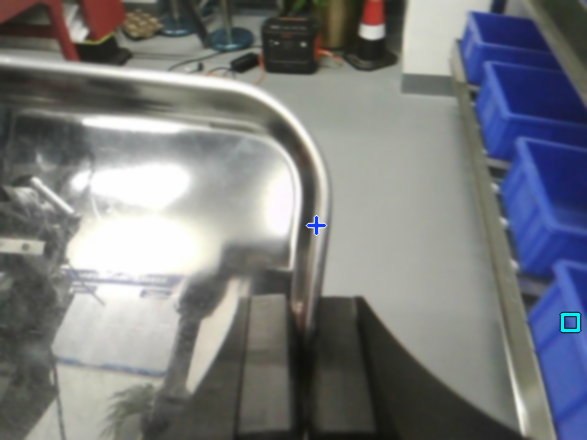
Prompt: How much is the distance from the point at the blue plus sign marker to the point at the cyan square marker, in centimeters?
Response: ~81.9cm

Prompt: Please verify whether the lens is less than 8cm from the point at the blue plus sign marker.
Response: no

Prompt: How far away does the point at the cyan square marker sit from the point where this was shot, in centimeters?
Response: ~79.2cm

